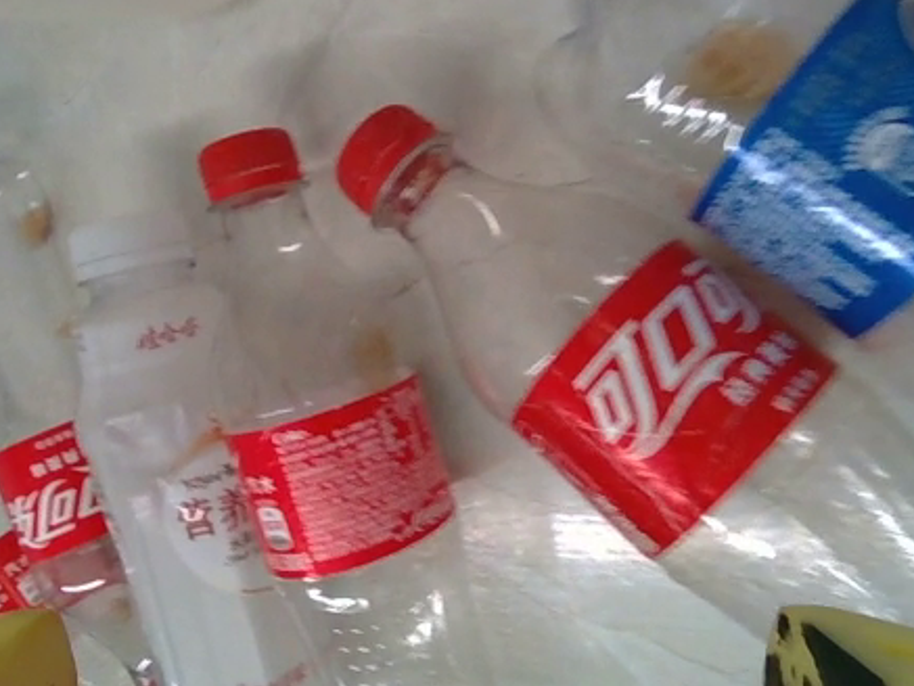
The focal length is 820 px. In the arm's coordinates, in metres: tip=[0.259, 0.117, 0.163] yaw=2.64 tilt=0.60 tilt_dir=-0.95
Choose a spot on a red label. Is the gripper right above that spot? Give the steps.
Red label: pixel (676, 385)
Where the gripper would land: (650, 428)
Gap right in the image: about 0.003 m
Gap up in the image: about 0.009 m
Image right, in the arm's axes = (cos(yaw), sin(yaw)) = (cos(2.64), sin(2.64)) = (-0.877, 0.481)
Image up, in the arm's axes = (-sin(yaw), cos(yaw)) = (-0.481, -0.877)
Move = gap right * image right + gap up * image up = 0.003 * (-0.877, 0.481) + 0.009 * (-0.481, -0.877) = (-0.007, -0.006) m
Goal = tip + move = (0.259, 0.117) + (-0.007, -0.006) = (0.252, 0.111) m
Length of the move = sqrt((-0.007)^2 + (-0.006)^2) = 0.009 m
Lined up (within 0.02 m)? 0.009 < 0.02, so yes
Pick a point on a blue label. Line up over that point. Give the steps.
Blue label: pixel (908, 128)
Where the gripper would land: (650, 428)
Gap right in the image: about 0.040 m
Gap up in the image: about 0.058 m
Image right, in the arm's axes = (cos(yaw), sin(yaw)) = (cos(2.64), sin(2.64)) = (-0.877, 0.481)
Image up, in the arm's axes = (-sin(yaw), cos(yaw)) = (-0.481, -0.877)
Move = gap right * image right + gap up * image up = 0.040 * (-0.877, 0.481) + 0.058 * (-0.481, -0.877) = (-0.063, -0.032) m
Goal = tip + move = (0.259, 0.117) + (-0.063, -0.032) = (0.196, 0.085) m
Length of the move = sqrt((-0.063)^2 + (-0.032)^2) = 0.071 m
Already lined up (within 0.02 m)? 0.071 >= 0.02, so no
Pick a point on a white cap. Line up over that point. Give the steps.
White cap: pixel (136, 239)
Where the gripper would land: (650, 428)
Gap right in the image: about -0.180 m
Gap up in the image: about 0.030 m
Image right, in the arm's axes = (cos(yaw), sin(yaw)) = (cos(2.64), sin(2.64)) = (-0.877, 0.481)
Image up, in the arm's axes = (-sin(yaw), cos(yaw)) = (-0.481, -0.877)
Move = gap right * image right + gap up * image up = -0.180 * (-0.877, 0.481) + 0.030 * (-0.481, -0.877) = (0.143, -0.113) m
Goal = tip + move = (0.259, 0.117) + (0.143, -0.113) = (0.402, 0.004) m
Length of the move = sqrt(0.143^2 + (-0.113)^2) = 0.182 m
Already lined up (within 0.02 m)? 0.182 >= 0.02, so no
